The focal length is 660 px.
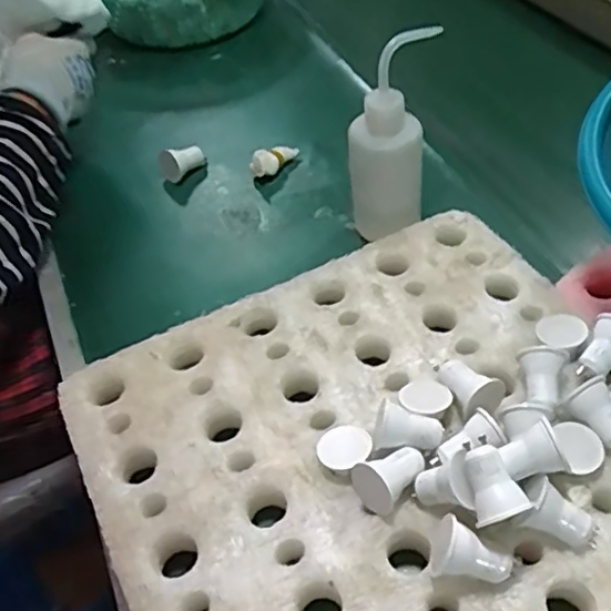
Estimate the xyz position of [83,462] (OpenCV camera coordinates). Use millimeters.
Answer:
(-147, 105, 446)

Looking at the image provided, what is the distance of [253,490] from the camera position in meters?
0.42

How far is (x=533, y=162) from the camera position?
1.33m

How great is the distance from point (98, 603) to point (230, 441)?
22.56 inches

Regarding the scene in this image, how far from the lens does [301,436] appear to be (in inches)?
17.41

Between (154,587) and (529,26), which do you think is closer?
(154,587)

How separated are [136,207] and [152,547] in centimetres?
37.7

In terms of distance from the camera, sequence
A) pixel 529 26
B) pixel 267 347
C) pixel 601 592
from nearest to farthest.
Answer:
pixel 601 592 → pixel 267 347 → pixel 529 26

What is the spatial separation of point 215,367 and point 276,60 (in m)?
0.47

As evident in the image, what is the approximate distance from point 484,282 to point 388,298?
0.08 meters

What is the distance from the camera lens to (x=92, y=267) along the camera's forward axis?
0.62 m

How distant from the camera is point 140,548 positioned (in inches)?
15.54

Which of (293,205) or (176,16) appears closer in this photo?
(293,205)

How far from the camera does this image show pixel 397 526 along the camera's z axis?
0.39 m

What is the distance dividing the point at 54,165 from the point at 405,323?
1.183 ft

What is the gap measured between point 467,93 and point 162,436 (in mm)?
996

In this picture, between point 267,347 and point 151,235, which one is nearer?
point 267,347

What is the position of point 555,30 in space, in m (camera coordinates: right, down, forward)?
(0.446, -0.490, 1.158)

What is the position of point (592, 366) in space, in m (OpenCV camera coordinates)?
(0.198, 0.042, 0.436)

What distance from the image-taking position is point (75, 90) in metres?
0.68

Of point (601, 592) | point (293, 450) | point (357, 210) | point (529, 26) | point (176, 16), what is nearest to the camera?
point (601, 592)

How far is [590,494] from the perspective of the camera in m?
0.39

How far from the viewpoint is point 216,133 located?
77.2 cm
